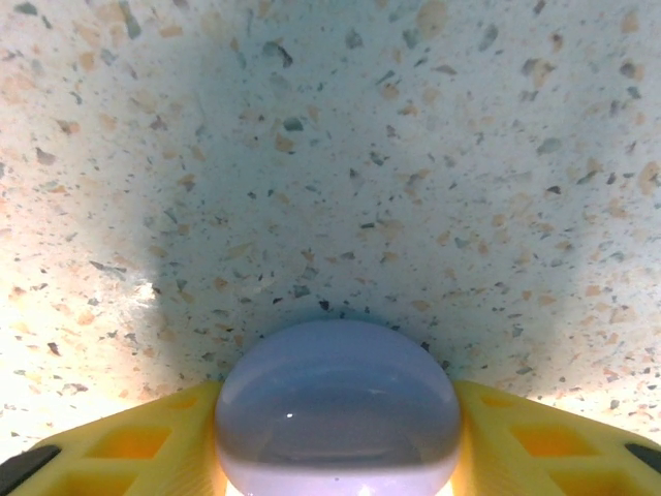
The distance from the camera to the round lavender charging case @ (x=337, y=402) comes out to 0.070 meters.
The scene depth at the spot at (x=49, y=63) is 0.061 meters.
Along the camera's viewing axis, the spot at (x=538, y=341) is 0.086 meters out.
